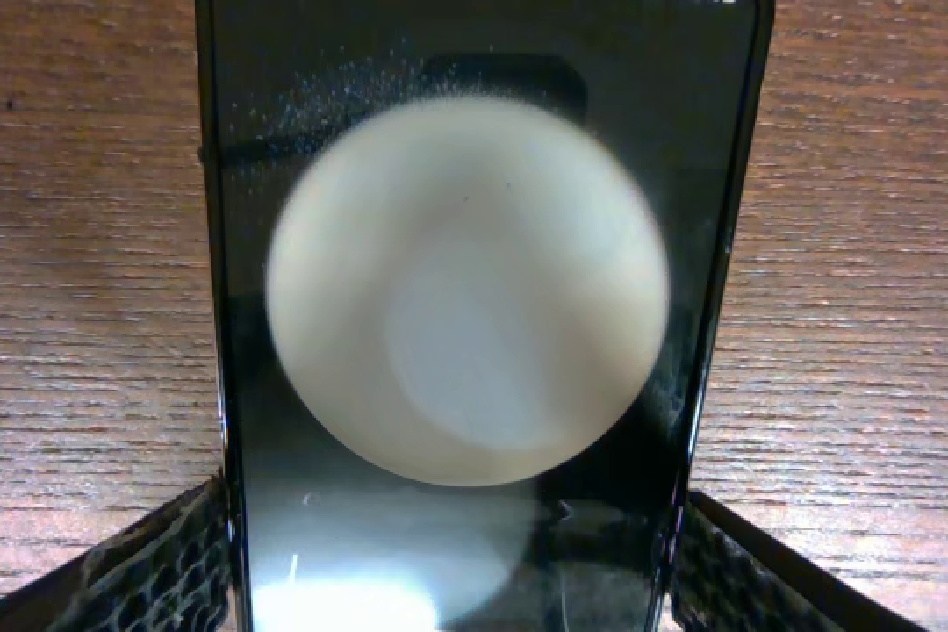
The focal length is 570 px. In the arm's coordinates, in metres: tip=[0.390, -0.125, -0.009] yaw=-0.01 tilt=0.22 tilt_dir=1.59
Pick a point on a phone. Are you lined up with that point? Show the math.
Phone: at (369, 546)
Spot straight below the gripper: (456, 518)
Gap right in the image ≈ -0.015 m
Gap up in the image ≈ -0.006 m
Image right, in the arm's axes = (cos(yaw), sin(yaw)) = (cos(-0.01), sin(-0.01)) = (1.000, -0.010)
Image up, in the arm's axes = (-sin(yaw), cos(yaw)) = (0.010, 1.000)
Move = gap right × image right + gap up × image up = -0.015 × (1.000, -0.010) + (-0.006) × (0.010, 1.000) = (-0.015, -0.006) m
Target = tip + move = (0.390, -0.125) + (-0.015, -0.006) = (0.375, -0.131) m
Distance to move = √((-0.015)² + (-0.006)²) = 0.016 m
Lined up (within 0.02 m)? 0.016 < 0.02, so yes
